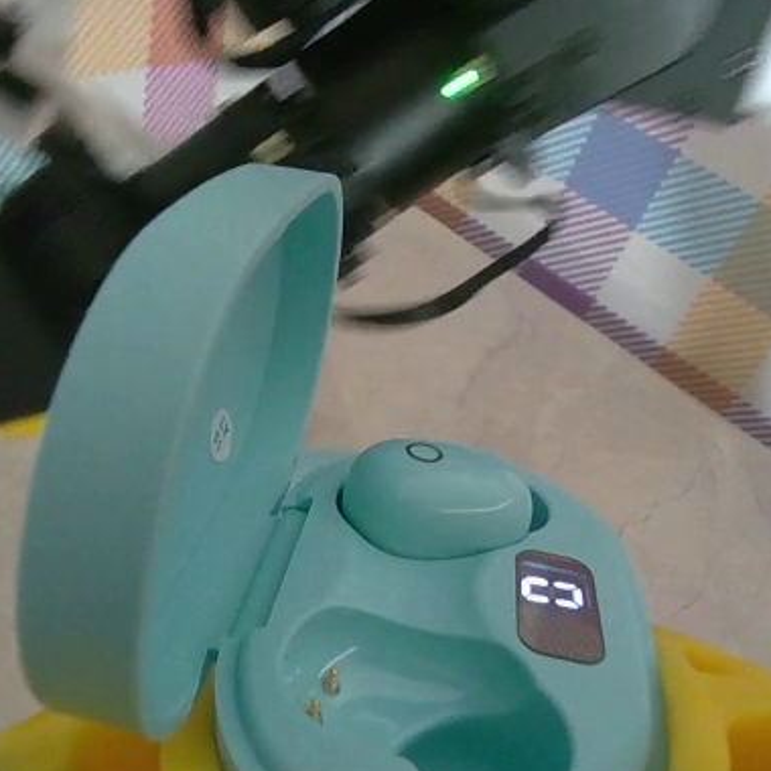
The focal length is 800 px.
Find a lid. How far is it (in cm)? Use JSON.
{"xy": [187, 384], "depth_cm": 5.1}
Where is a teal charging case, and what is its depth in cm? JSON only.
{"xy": [416, 629], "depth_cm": 7.3}
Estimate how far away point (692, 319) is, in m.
0.804
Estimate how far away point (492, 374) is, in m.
0.672
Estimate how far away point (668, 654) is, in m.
0.077
